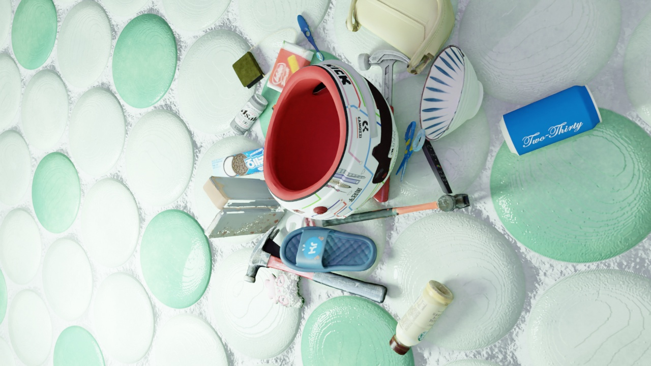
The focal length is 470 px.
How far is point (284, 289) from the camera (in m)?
1.077
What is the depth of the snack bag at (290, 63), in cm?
108.3
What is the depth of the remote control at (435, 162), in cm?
92.1
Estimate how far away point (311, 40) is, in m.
1.064
